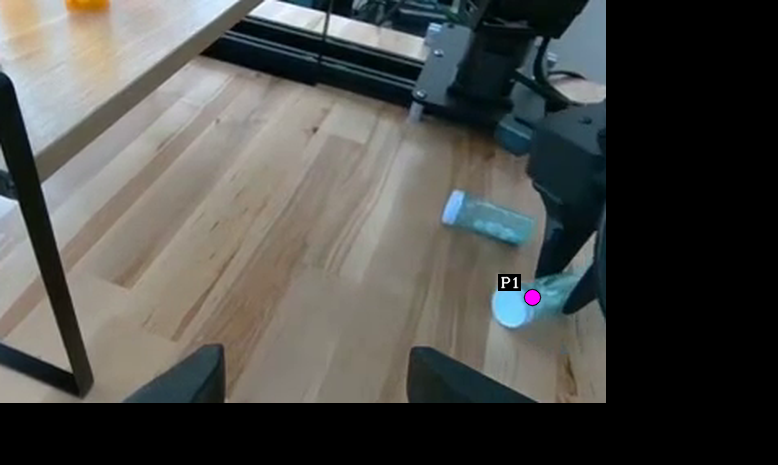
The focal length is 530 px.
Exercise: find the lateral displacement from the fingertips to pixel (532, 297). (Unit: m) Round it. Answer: right: 0.15 metres
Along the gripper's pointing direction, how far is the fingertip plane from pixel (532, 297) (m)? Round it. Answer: 0.22 metres
